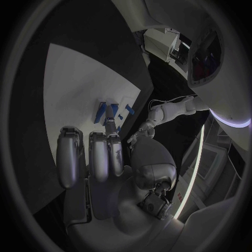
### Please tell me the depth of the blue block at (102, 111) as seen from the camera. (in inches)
6.6 inches.

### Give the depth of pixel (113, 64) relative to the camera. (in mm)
137 millimetres.

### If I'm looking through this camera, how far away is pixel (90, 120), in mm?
180 millimetres.

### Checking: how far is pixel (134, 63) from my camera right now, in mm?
192 millimetres.

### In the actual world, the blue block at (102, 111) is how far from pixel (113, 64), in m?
0.093 metres.

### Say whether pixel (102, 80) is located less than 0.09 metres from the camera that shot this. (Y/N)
N.

